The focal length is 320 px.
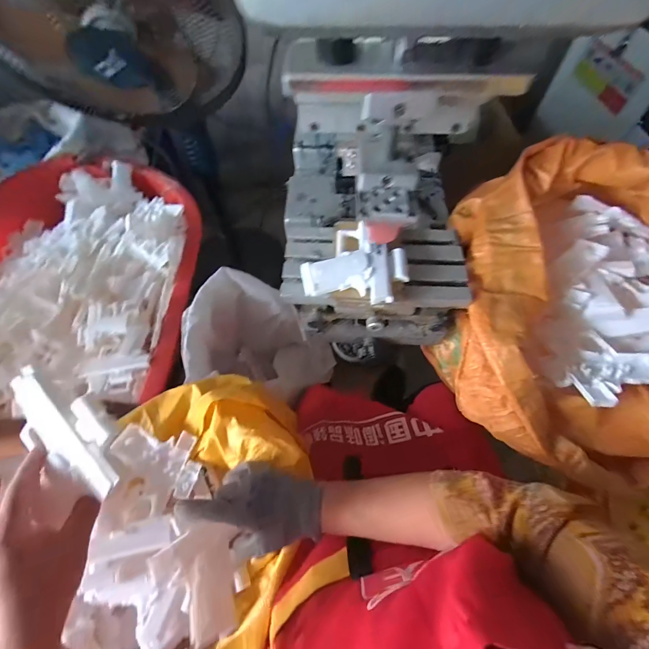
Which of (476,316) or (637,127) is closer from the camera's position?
(476,316)

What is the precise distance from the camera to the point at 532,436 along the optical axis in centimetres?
36.2

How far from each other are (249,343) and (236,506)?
23.48 inches

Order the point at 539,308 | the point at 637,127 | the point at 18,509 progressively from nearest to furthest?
1. the point at 18,509
2. the point at 539,308
3. the point at 637,127

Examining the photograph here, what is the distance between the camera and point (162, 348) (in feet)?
2.31

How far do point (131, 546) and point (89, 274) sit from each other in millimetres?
620

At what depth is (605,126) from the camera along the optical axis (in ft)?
3.17

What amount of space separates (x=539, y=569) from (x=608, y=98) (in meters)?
1.29

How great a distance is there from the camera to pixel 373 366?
3.685 ft

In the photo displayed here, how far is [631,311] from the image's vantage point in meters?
0.42

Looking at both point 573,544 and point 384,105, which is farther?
point 384,105

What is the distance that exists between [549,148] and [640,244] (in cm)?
21.6

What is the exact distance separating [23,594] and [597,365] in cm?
59.2

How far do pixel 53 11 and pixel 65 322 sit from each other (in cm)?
55.8

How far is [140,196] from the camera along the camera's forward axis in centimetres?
96.1

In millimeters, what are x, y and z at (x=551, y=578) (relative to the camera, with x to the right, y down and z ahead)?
(159, 178, 228)

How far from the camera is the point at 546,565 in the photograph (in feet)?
0.76

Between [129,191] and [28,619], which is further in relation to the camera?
[129,191]

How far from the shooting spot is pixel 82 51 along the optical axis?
59.2cm

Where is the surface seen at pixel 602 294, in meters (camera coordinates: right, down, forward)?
(0.373, -0.041, 0.436)

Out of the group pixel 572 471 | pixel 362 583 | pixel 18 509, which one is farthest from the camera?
pixel 572 471

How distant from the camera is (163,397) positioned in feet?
1.73

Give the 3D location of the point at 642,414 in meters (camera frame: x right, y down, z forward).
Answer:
(0.356, 0.101, 0.364)
